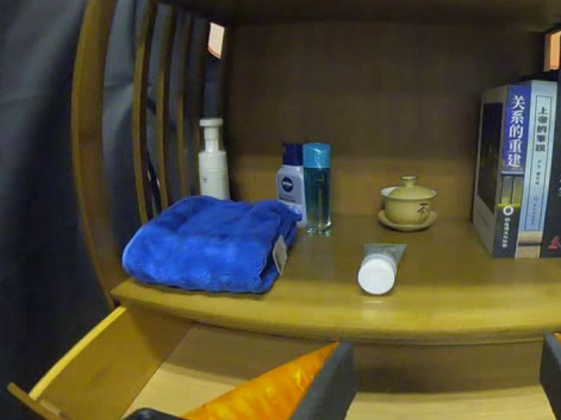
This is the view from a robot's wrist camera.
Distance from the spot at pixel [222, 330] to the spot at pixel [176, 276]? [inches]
Estimated: 6.9 in.
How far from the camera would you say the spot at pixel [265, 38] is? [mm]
641 mm from the camera.
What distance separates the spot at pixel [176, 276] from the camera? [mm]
Looks like 413 mm.
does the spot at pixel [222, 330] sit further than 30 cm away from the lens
yep
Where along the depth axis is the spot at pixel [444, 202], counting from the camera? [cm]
Somewhere near 62.6 cm.
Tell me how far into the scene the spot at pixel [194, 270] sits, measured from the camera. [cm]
It's 40.8 cm away.
